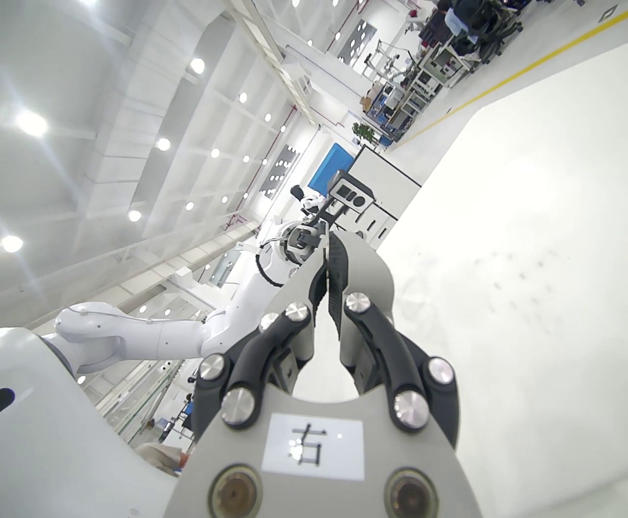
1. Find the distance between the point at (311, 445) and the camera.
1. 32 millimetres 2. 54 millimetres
2. 54 millimetres
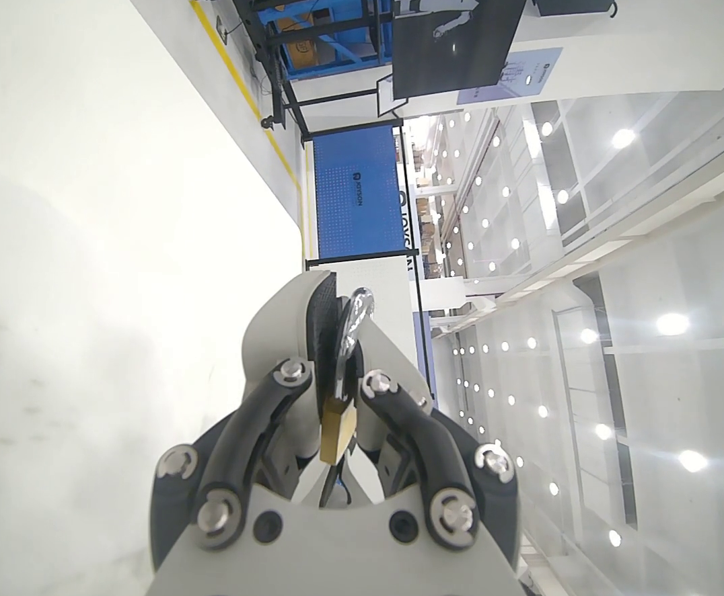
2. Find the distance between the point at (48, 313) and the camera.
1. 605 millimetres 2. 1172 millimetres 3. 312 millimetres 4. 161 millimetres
4. 161 millimetres
